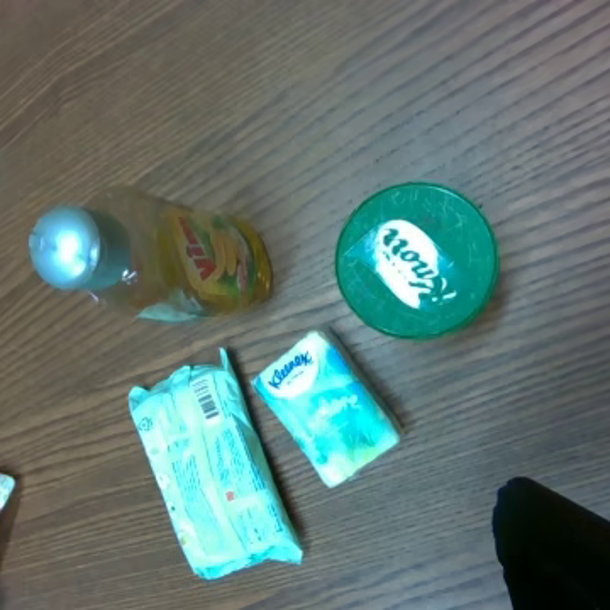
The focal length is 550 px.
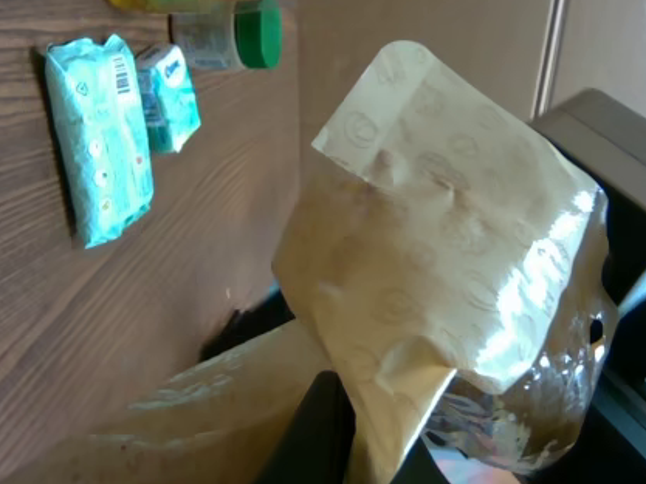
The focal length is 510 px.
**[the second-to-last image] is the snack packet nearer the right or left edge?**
left

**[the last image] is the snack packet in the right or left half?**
left

